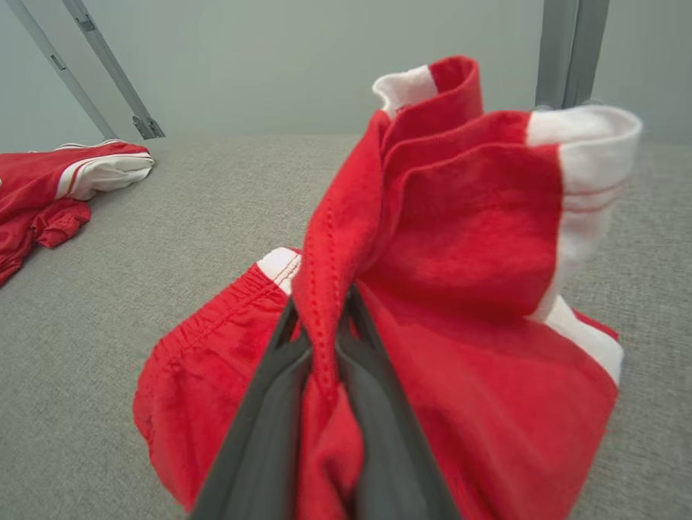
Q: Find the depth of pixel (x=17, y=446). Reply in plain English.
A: Roughly 21.0 centimeters from the viewpoint.
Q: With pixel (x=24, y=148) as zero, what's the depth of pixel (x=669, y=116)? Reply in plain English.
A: Looks like -26.7 centimeters.
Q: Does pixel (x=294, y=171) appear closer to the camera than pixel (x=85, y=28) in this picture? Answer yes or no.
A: Yes
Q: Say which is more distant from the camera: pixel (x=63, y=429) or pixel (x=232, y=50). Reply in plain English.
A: Pixel (x=232, y=50) sits farther back.
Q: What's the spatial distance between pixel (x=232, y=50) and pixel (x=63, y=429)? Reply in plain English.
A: 71.5 centimeters
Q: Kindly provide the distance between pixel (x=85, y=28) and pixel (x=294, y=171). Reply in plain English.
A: About 87.8 centimeters.
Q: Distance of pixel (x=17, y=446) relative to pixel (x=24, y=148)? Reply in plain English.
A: 84.3 centimeters or so.
